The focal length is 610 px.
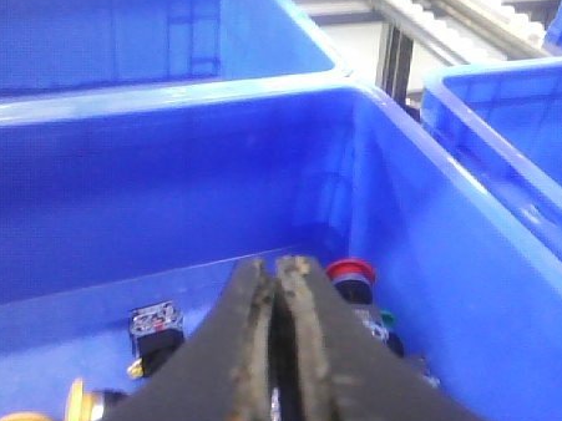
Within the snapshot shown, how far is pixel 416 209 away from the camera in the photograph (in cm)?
40.3

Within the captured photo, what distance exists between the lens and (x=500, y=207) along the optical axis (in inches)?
13.92

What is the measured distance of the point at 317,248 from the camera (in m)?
0.539

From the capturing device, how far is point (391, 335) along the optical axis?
17.65 inches

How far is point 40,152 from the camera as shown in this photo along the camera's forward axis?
384mm

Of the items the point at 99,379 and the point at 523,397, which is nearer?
the point at 523,397

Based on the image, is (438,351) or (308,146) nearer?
(438,351)

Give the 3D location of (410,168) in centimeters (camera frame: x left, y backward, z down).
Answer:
(-8.4, -40.1, -2.7)

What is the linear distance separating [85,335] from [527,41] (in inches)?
31.05

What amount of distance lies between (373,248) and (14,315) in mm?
266

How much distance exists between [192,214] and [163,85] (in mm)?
311

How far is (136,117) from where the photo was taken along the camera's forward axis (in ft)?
1.294

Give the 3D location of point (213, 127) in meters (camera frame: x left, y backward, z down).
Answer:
(0.047, -0.423, -0.058)

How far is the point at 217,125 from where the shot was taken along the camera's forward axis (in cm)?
42.3

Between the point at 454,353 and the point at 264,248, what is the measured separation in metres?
0.187

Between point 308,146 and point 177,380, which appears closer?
point 177,380

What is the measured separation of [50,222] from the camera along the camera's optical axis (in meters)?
0.421

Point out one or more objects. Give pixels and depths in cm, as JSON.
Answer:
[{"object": "black contact block", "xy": [157, 328], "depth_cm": 42.4}]
